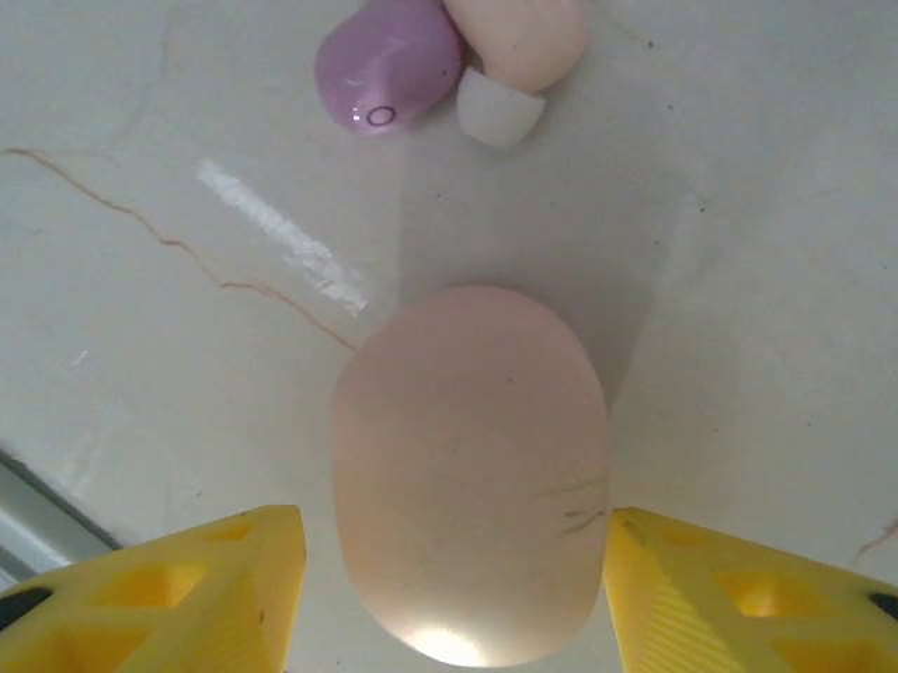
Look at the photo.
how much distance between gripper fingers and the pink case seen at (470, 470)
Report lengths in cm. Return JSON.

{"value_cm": 2.5}

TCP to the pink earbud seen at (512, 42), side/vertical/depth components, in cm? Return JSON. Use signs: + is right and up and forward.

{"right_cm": 0.7, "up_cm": 7.4, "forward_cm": 1.3}

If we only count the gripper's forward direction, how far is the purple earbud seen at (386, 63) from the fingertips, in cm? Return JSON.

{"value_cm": 1.5}

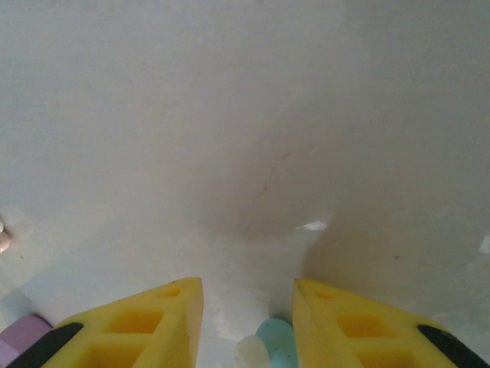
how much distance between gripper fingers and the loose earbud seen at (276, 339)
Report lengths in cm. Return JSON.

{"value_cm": 1.9}

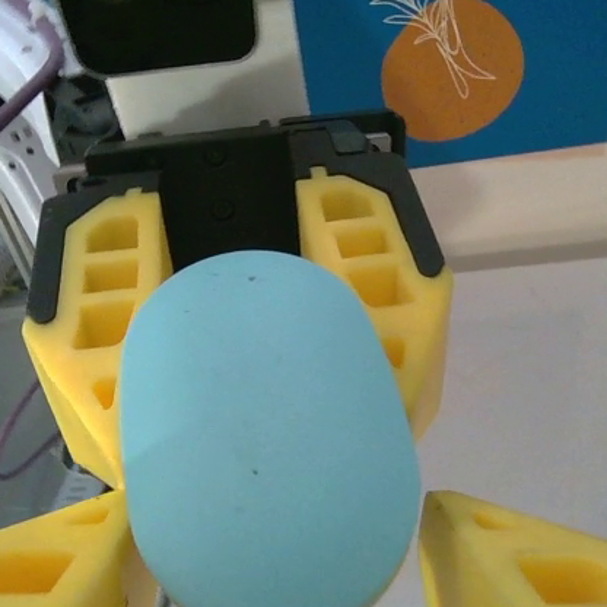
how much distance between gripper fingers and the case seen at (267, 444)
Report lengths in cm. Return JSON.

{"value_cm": 2.8}

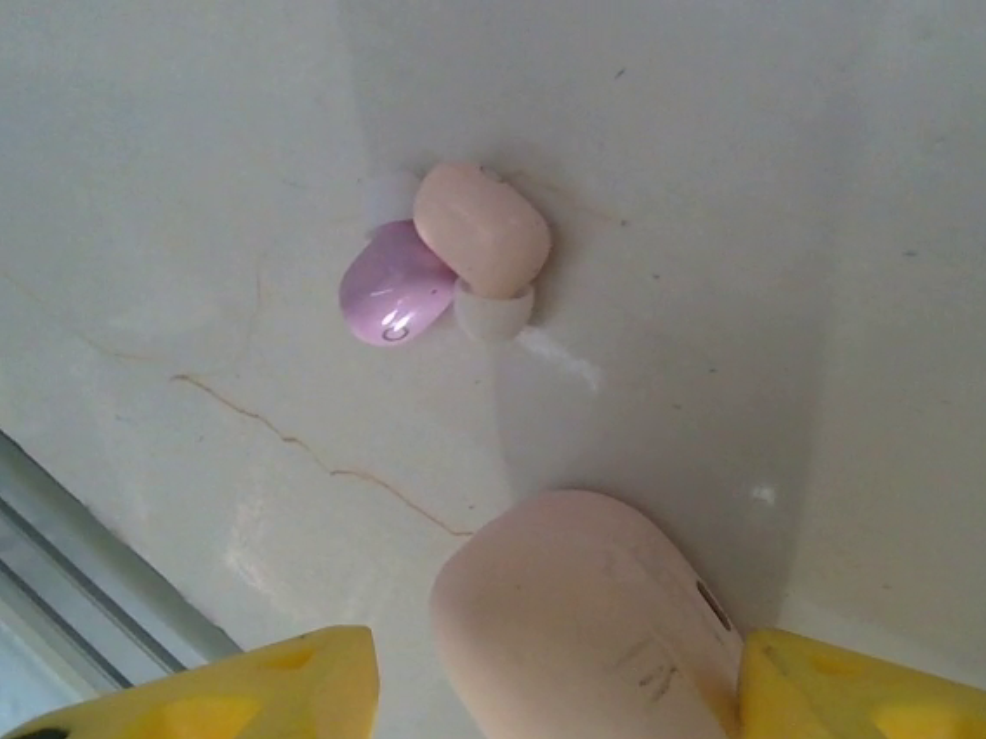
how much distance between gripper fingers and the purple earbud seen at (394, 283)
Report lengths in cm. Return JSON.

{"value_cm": 6.1}

